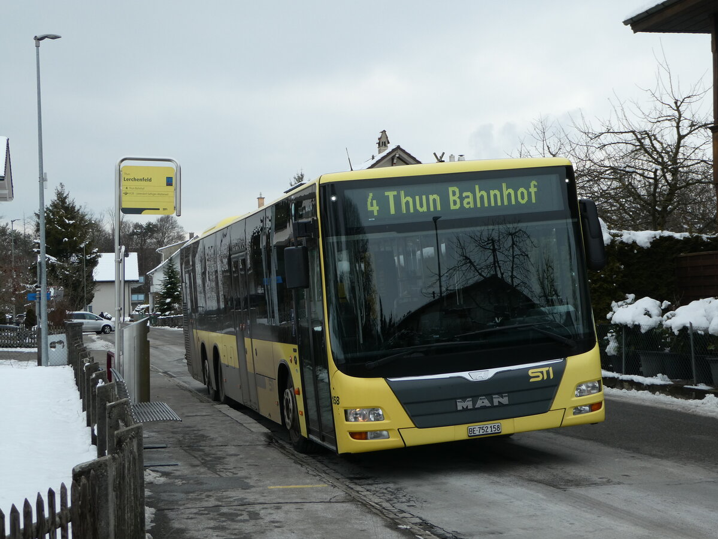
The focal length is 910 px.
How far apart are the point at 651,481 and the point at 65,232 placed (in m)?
63.3

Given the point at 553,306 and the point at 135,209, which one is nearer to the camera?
the point at 553,306

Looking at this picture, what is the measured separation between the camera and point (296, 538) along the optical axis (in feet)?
20.6

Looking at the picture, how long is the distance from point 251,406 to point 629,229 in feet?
51.3

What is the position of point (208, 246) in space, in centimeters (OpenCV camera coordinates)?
(-273, -42, 1636)

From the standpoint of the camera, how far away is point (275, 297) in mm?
10852

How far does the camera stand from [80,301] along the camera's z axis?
63.2 meters

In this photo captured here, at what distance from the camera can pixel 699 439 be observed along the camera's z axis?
33.5 ft

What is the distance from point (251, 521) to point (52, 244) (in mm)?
62610

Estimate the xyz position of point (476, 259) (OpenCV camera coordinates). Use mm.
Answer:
(1105, -96, 8523)

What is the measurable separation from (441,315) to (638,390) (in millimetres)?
8236

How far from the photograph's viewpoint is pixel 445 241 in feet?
28.0

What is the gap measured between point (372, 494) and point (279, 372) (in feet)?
10.5

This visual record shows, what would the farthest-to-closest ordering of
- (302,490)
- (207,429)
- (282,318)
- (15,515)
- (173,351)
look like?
1. (173,351)
2. (207,429)
3. (282,318)
4. (302,490)
5. (15,515)

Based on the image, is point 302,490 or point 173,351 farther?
point 173,351

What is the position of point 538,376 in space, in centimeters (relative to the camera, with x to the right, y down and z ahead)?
(169, 101, 849)

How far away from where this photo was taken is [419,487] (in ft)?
26.6

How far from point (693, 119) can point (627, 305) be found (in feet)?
31.0

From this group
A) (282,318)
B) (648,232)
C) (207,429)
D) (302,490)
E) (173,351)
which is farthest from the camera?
(173,351)

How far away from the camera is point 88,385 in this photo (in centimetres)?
1172

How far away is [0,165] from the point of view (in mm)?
20660

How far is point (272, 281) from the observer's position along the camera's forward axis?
1109 cm
